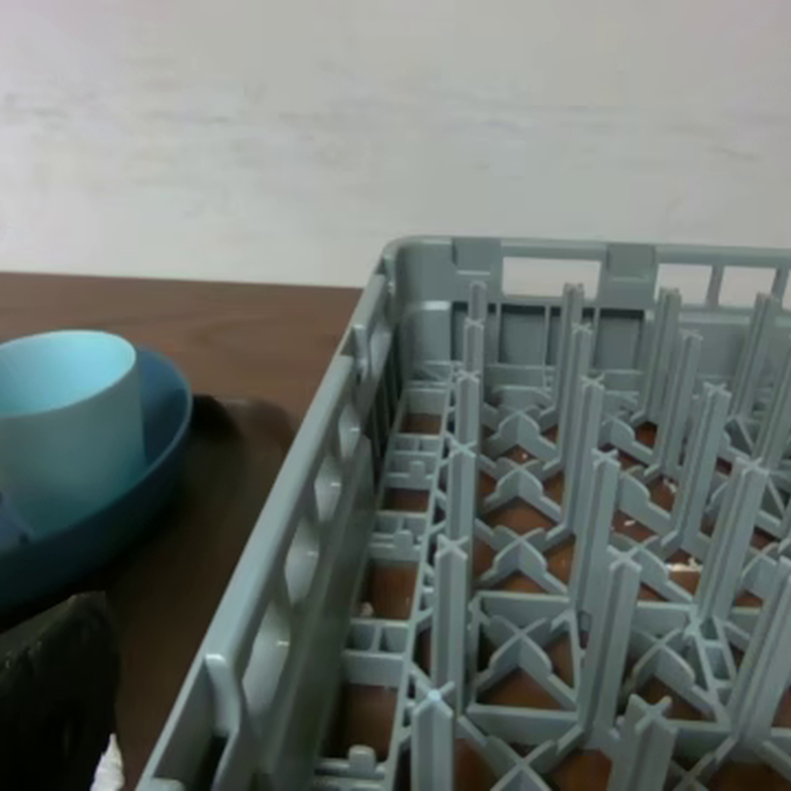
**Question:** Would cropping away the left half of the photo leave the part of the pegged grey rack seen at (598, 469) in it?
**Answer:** Yes

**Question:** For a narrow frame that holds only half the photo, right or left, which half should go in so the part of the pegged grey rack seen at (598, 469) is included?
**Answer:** Right

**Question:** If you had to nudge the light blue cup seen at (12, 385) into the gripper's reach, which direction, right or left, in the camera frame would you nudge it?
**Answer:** Right

